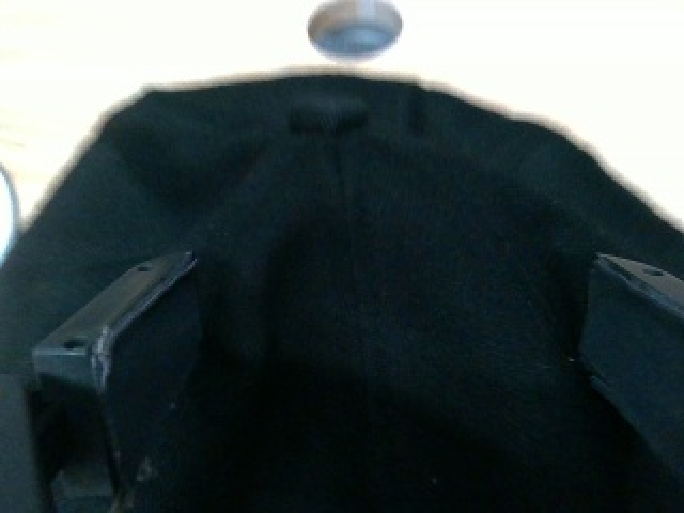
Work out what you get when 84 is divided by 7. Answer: Dividing 84 by 7 gives 12.
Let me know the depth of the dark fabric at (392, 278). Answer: 14.7 centimeters
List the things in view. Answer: Black fabric, two gripper jaws, pale surface, round grey fitting, part of a pale rounded object
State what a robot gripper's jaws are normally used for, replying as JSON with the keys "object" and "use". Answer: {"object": "gripper jaws", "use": "grasping and holding objects"}
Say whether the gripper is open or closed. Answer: Open
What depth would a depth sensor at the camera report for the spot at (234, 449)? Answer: 11.5 centimeters
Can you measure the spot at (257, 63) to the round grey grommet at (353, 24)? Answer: 6.0 centimeters
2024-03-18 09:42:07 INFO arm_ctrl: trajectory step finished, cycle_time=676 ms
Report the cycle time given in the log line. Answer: 676 ms
